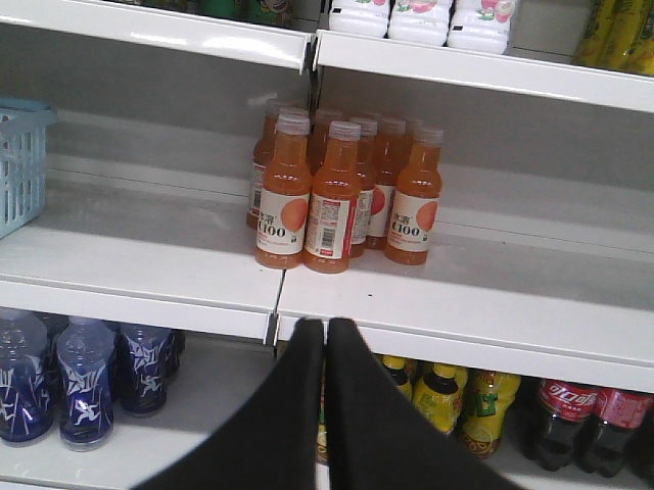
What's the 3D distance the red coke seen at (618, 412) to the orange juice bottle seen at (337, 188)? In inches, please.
about 21.4 in
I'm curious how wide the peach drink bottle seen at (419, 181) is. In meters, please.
about 0.057 m
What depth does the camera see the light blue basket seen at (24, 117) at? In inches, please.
about 24.0 in
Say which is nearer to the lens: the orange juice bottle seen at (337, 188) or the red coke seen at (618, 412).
the orange juice bottle
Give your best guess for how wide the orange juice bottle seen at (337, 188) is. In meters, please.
about 0.058 m
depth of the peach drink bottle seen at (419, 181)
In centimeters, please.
about 70.5 cm
